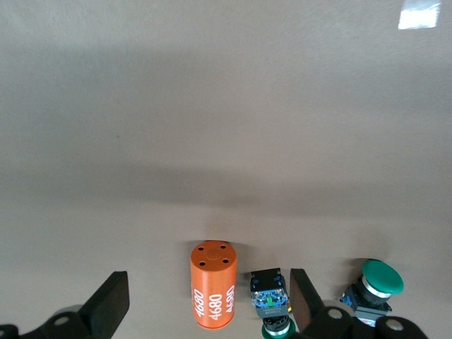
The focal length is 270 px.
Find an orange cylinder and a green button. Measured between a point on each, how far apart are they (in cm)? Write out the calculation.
Orange cylinder: pixel (214, 258), depth ≈ 26.3 cm
Green button: pixel (383, 278), depth ≈ 26.2 cm
Offset in the image plane ≈ 16.5 cm
Depth offset = 26.3 - 26.2 = 0.1 cm
Total distance = √(offset in the image plane² + depth offset²) = √(16.5² + 0.1²) = 16.5 cm
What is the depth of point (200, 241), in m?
0.28
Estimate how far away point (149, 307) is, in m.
0.33
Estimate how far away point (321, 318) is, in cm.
10.3
